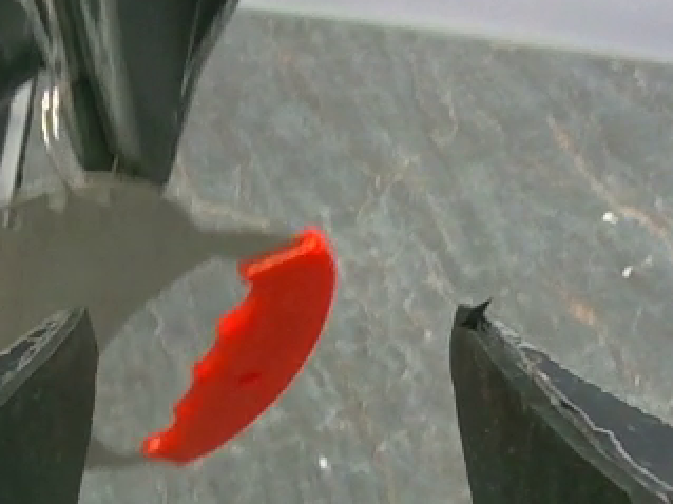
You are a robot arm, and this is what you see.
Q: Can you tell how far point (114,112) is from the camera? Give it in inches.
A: About 6.4 inches
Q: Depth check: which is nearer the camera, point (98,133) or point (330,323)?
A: Point (98,133)
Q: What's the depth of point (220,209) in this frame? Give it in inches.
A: About 21.1 inches
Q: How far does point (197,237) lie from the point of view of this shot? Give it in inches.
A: About 7.1 inches
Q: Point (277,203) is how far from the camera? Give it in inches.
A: About 21.7 inches
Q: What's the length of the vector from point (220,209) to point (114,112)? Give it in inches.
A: About 14.7 inches
